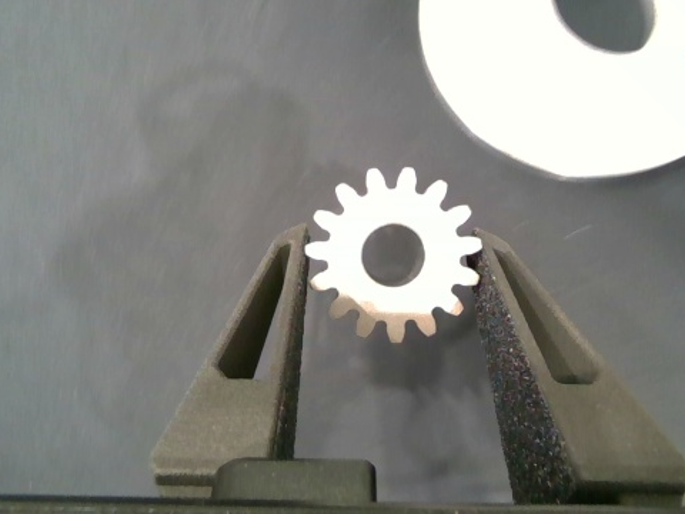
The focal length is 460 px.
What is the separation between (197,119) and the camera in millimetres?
193

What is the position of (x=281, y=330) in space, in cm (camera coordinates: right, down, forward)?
(-1.1, 1.4, 8.6)

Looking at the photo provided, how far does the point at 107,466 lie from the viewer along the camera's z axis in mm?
184

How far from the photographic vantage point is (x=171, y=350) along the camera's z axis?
18.7 centimetres

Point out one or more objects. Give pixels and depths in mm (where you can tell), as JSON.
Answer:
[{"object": "held gear", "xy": [391, 257]}, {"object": "disc", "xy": [537, 106], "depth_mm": 184}]

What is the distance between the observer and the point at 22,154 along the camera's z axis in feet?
0.641

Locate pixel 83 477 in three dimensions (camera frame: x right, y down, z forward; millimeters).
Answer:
(-103, 88, 184)

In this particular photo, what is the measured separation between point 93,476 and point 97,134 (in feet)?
0.456

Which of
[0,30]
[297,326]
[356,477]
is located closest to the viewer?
[356,477]

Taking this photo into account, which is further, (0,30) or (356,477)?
(0,30)

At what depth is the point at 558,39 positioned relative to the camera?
0.186 m

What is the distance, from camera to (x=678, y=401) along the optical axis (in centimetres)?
17.9

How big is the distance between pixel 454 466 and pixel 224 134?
0.162 metres

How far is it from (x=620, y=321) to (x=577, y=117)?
83 mm

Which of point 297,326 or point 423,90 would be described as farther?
point 423,90

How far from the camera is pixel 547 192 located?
18.7 centimetres

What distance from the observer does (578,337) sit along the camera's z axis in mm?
84

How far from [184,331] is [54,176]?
8.6 centimetres
